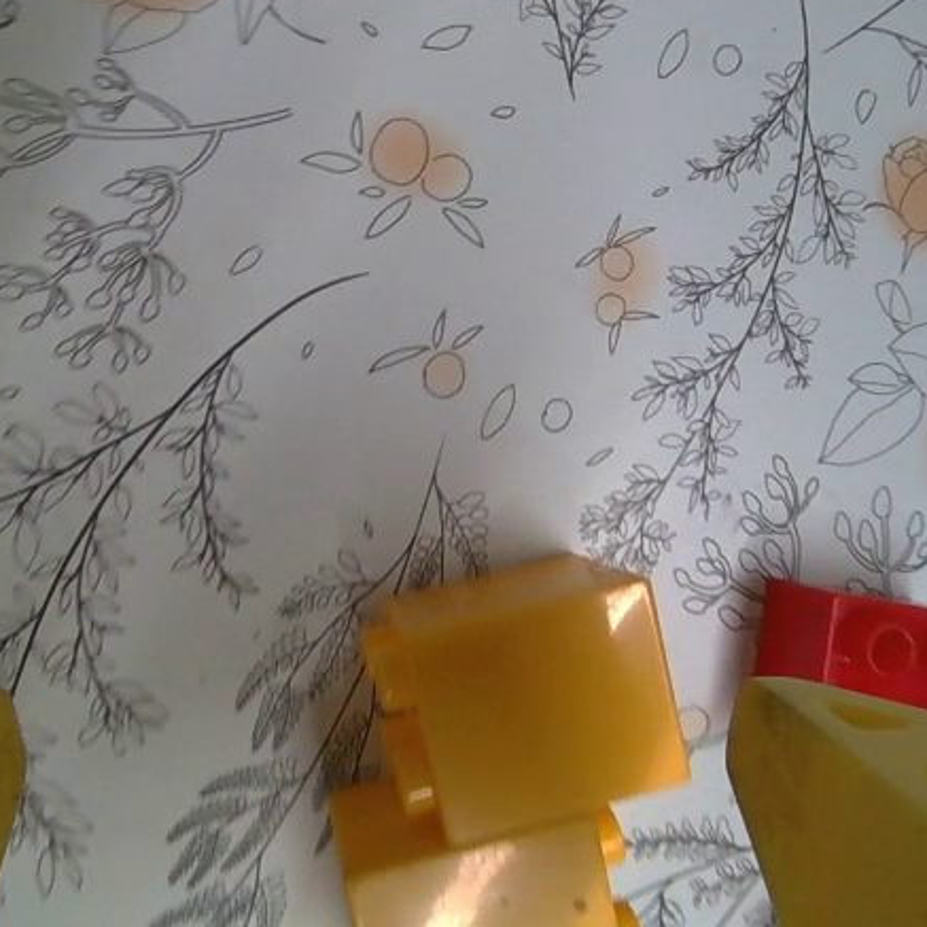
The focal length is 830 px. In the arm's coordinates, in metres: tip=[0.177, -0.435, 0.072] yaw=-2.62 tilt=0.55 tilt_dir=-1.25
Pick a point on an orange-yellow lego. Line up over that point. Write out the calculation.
Orange-yellow lego: at (525, 688)
Spot straight below the gripper: (335, 636)
Error right in the picture: about 0.026 m
Error up in the picture: about -0.003 m
Picture right, in the arm's axes = (cos(yaw), sin(yaw)) = (cos(-2.62), sin(-2.62)) = (-0.867, -0.498)
Picture up, in the arm's axes = (-sin(yaw), cos(yaw)) = (0.498, -0.867)
Move = error right * picture right + error up * picture up = 0.026 * (-0.867, -0.498) + (-0.003) * (0.498, -0.867) = (-0.024, -0.010) m
Target = tip + move = (0.177, -0.435) + (-0.024, -0.010) = (0.153, -0.445) m
Distance to move = sqrt((-0.024)^2 + (-0.010)^2) = 0.026 m
Lined up already (within 0.02 m)? 0.026 >= 0.02, so no
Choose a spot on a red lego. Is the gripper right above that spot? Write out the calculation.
Red lego: at (906, 652)
Spot straight below the gripper: (335, 636)
Error right in the picture: about 0.095 m
Error up in the picture: about -0.003 m
Picture right, in the arm's axes = (cos(yaw), sin(yaw)) = (cos(-2.62), sin(-2.62)) = (-0.867, -0.498)
Picture up, in the arm's axes = (-sin(yaw), cos(yaw)) = (0.498, -0.867)
Move = error right * picture right + error up * picture up = 0.095 * (-0.867, -0.498) + (-0.003) * (0.498, -0.867) = (-0.084, -0.045) m
Target = tip + move = (0.177, -0.435) + (-0.084, -0.045) = (0.093, -0.480) m
Distance to move = sqrt((-0.084)^2 + (-0.045)^2) = 0.095 m
Lined up (within 0.02 m)? 0.095 >= 0.02, so no
